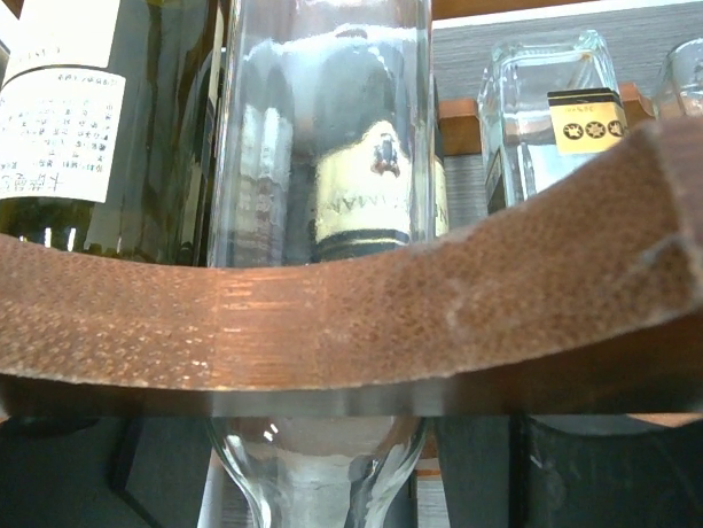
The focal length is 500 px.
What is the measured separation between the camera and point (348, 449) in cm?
10.3

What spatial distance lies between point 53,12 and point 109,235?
85 millimetres

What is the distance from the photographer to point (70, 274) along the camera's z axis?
60 millimetres

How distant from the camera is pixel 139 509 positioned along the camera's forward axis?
0.081 meters

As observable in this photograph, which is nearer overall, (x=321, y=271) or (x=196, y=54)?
(x=321, y=271)

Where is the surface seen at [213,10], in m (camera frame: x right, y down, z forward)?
(-0.055, -0.100, 0.194)

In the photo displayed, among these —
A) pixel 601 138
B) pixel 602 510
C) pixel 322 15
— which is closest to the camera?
pixel 602 510

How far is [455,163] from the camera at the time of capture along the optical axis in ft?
1.140

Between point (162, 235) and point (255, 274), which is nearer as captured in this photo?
point (255, 274)

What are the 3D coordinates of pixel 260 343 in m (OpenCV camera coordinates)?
(-0.011, 0.010, 0.061)

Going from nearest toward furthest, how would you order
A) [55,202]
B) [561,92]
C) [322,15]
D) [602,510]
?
[602,510] < [322,15] < [55,202] < [561,92]

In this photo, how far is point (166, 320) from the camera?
0.061m

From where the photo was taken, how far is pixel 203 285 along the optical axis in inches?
2.49

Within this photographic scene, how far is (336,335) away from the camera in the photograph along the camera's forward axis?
6.0 cm

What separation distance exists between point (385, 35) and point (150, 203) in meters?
0.089

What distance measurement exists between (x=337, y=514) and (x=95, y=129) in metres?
0.130

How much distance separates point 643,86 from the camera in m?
0.348

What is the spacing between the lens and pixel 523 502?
0.238ft

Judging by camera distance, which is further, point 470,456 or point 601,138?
point 601,138

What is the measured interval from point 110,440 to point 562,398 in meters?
0.064

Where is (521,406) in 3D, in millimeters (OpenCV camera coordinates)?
(23, 20, 69)

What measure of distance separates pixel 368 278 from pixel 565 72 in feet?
0.897

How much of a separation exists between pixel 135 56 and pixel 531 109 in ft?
0.658
